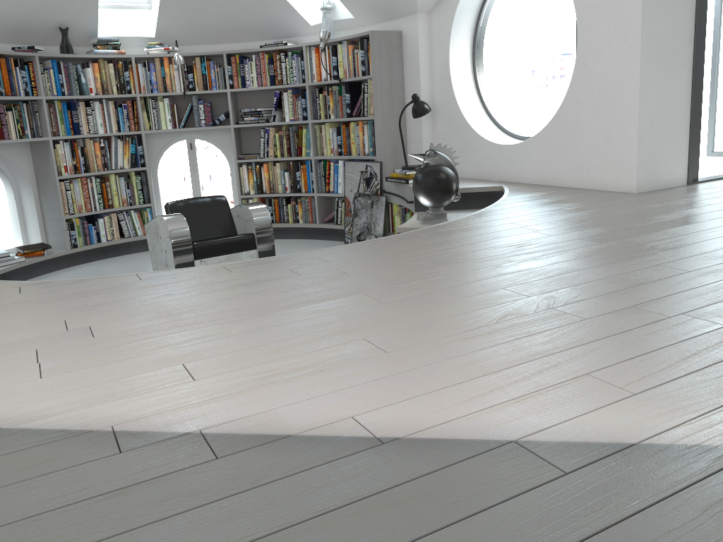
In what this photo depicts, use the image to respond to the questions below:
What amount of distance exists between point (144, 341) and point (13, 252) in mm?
5222

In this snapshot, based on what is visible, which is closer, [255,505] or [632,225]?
[255,505]

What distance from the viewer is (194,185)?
7.32 meters

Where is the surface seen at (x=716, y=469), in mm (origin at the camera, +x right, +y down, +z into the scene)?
(589, 360, 1036)

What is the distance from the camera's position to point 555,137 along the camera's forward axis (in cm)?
461

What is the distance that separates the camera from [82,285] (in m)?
2.56

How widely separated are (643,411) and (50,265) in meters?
5.99

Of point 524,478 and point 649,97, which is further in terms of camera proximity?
point 649,97

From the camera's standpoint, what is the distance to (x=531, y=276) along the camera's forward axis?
2.26m

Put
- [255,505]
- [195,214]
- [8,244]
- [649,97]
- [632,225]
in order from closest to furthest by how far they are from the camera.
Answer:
[255,505] → [632,225] → [649,97] → [195,214] → [8,244]

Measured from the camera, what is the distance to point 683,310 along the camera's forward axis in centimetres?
181

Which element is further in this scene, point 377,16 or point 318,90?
point 318,90

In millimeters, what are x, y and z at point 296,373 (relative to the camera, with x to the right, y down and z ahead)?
(-160, 298, 1536)

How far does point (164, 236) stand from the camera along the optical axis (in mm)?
4708

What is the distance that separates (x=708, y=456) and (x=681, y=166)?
367 centimetres

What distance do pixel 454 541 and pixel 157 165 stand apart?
689cm

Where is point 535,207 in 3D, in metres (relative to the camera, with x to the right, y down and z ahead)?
(1.05, -0.27, 3.79)

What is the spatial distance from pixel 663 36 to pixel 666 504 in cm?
377

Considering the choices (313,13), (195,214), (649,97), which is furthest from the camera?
(313,13)

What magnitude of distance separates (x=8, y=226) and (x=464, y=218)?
84.1ft

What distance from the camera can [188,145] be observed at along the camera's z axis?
7216mm

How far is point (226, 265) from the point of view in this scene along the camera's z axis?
2753mm

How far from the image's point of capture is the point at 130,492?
3.53 ft
